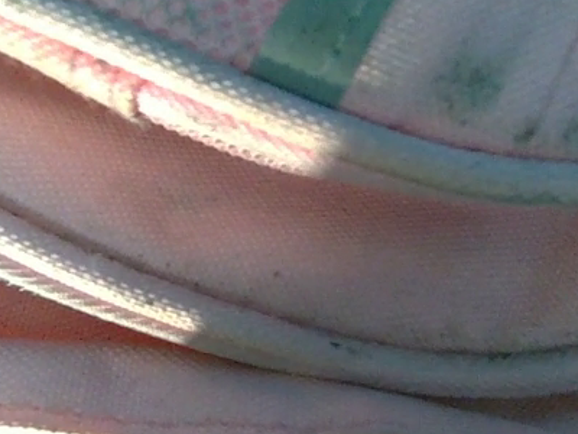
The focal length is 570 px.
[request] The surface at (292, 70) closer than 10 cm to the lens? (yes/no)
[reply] Yes.
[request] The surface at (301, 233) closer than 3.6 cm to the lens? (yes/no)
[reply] No.
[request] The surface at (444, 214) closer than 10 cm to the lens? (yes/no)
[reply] Yes.
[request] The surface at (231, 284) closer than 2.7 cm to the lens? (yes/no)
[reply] No.
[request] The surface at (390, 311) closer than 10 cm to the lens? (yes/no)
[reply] Yes.
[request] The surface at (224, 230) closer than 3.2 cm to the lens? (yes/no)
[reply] No.
